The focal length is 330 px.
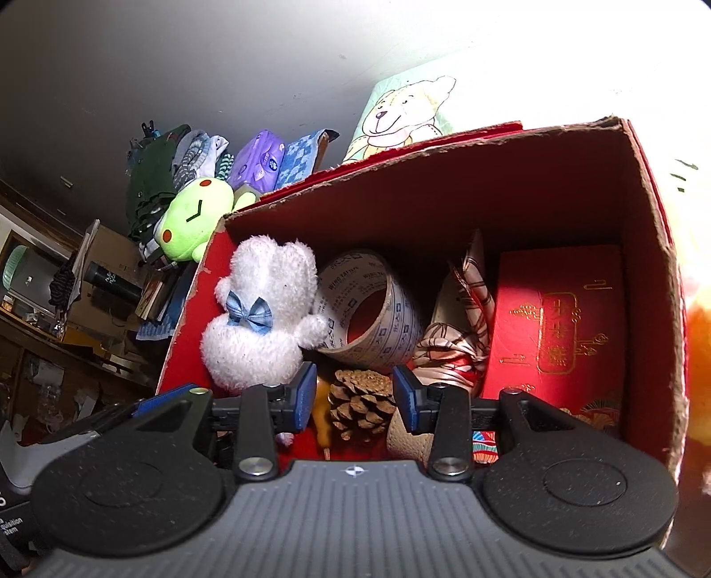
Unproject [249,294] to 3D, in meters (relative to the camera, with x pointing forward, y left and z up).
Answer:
(0.227, 0.076, -0.004)

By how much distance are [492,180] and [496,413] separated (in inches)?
4.66

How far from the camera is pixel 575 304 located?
0.510 feet

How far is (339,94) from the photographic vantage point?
1.883 ft

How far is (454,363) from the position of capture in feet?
0.660

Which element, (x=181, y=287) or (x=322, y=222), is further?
(x=181, y=287)

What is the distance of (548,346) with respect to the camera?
6.19 inches

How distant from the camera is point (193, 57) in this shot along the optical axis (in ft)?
1.675

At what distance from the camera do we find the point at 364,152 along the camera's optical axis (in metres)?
0.428

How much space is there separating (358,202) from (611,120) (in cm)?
15.2

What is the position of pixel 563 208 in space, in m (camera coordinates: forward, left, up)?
(0.150, -0.112, 0.043)

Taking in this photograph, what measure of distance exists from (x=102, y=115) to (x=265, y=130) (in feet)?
2.130

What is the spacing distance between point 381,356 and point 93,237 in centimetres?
115.3

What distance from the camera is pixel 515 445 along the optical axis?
61 millimetres

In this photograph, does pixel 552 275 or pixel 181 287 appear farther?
pixel 181 287

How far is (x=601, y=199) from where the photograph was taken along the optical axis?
0.132 metres

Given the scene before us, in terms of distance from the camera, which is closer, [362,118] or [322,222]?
[322,222]
